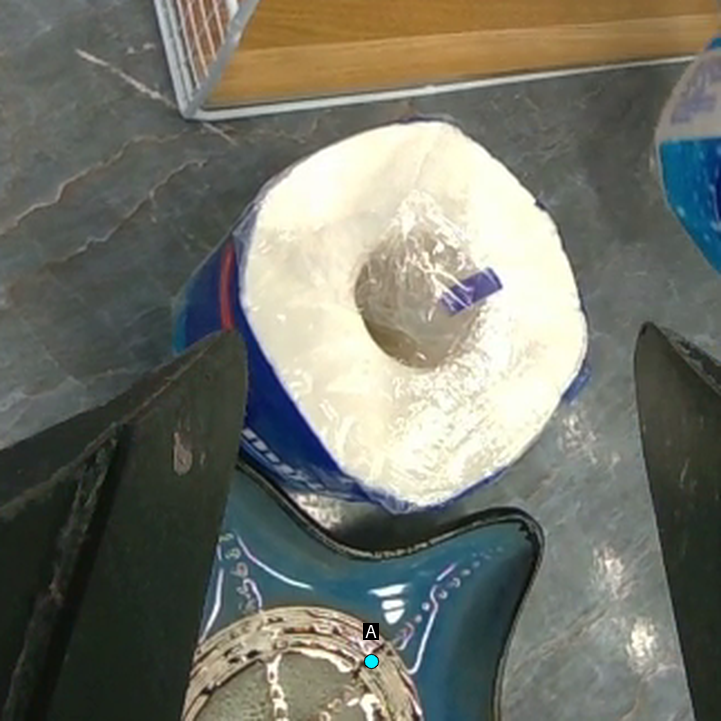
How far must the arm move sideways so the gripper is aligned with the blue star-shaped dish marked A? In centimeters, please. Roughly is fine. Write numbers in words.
Left three centimetres.
